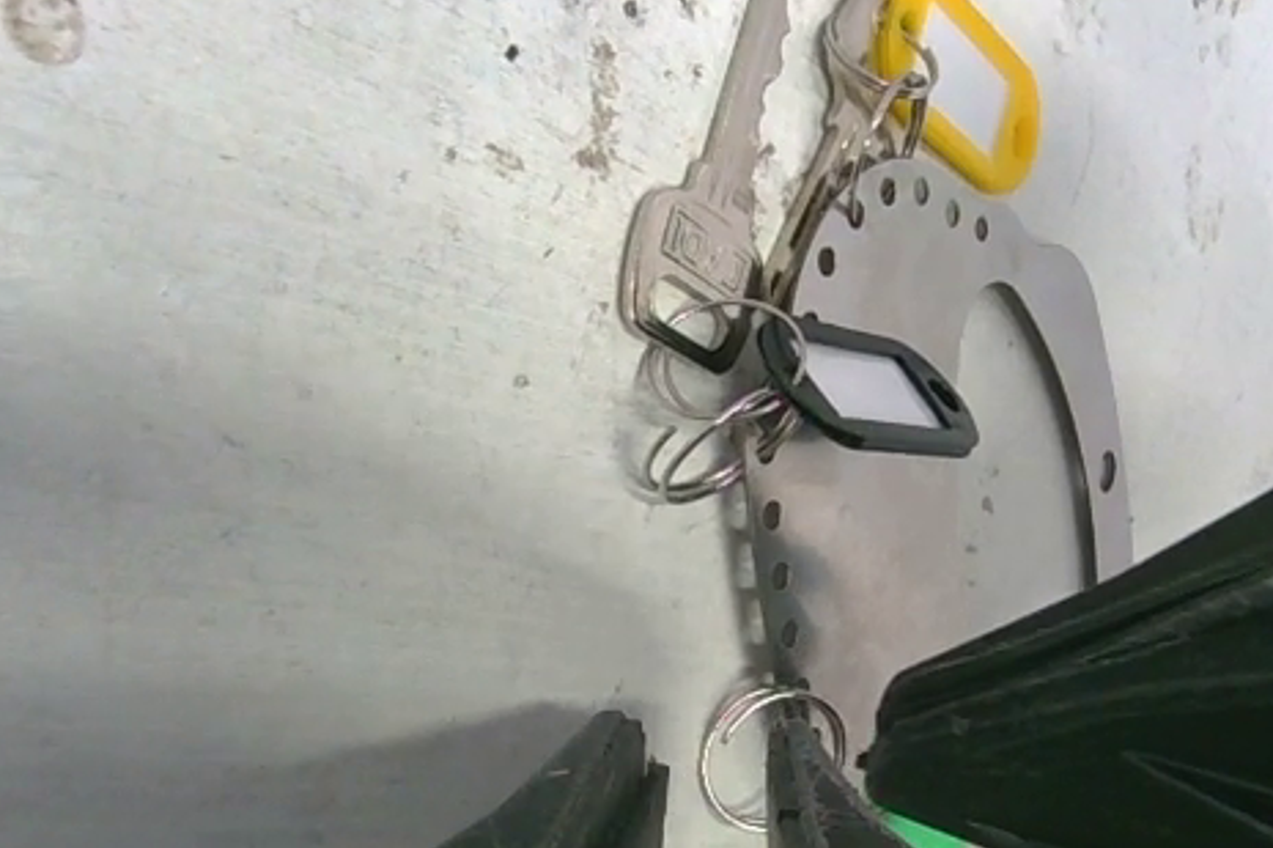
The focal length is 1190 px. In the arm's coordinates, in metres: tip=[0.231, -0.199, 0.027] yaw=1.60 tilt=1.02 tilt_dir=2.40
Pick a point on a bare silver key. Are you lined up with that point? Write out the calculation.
Bare silver key: pixel (689, 262)
Where the gripper would land if lowered straight down: (603, 707)
Offset right in the picture: about 0.015 m
Offset up in the picture: about 0.059 m
Picture right, in the arm's axes = (cos(yaw), sin(yaw)) = (cos(1.60), sin(1.60)) = (-0.029, 1.000)
Picture up, in the arm's axes = (-sin(yaw), cos(yaw)) = (-1.000, -0.029)
Move = offset right * picture right + offset up * picture up = 0.015 * (-0.029, 1.000) + 0.059 * (-1.000, -0.029) = (-0.059, 0.013) m
New position = tip + move = (0.231, -0.199) + (-0.059, 0.013) = (0.172, -0.186) m
Distance to move = sqrt((-0.059)^2 + 0.013^2) = 0.060 m
Lined up (within 0.02 m)? 0.060 >= 0.02, so no
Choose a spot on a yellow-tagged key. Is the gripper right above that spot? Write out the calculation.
Yellow-tagged key: pixel (980, 124)
Where the gripper would land if lowered straight down: (603, 707)
Offset right in the picture: about 0.082 m
Offset up in the picture: about 0.084 m
Picture right, in the arm's axes = (cos(yaw), sin(yaw)) = (cos(1.60), sin(1.60)) = (-0.029, 1.000)
Picture up, in the arm's axes = (-sin(yaw), cos(yaw)) = (-1.000, -0.029)
Move = offset right * picture right + offset up * picture up = 0.082 * (-0.029, 1.000) + 0.084 * (-1.000, -0.029) = (-0.086, 0.080) m
New position = tip + move = (0.231, -0.199) + (-0.086, 0.080) = (0.145, -0.119) m
Distance to move = sqrt((-0.086)^2 + 0.080^2) = 0.117 m
Lined up (within 0.02 m)? 0.117 >= 0.02, so no
